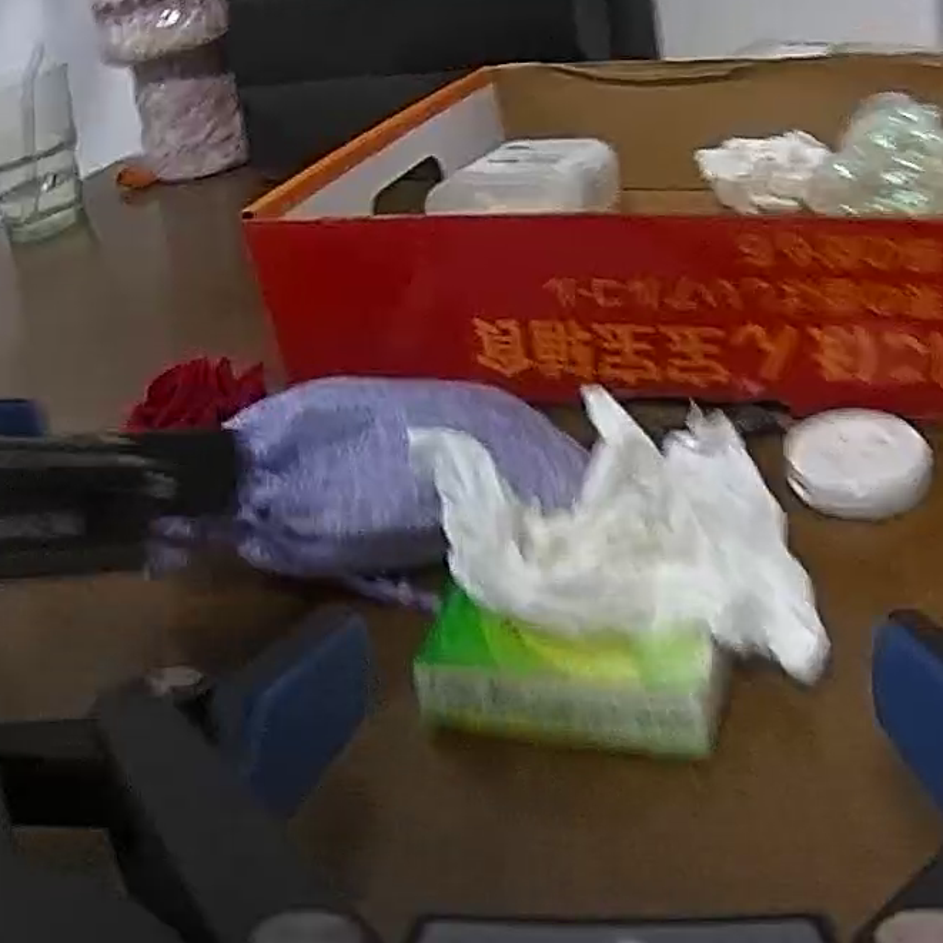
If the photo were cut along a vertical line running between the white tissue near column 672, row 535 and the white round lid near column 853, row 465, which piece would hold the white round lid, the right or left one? right
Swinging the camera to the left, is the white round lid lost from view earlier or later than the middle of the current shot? earlier
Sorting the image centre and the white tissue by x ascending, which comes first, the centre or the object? the centre
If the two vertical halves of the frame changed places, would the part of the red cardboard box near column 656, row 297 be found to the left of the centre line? yes
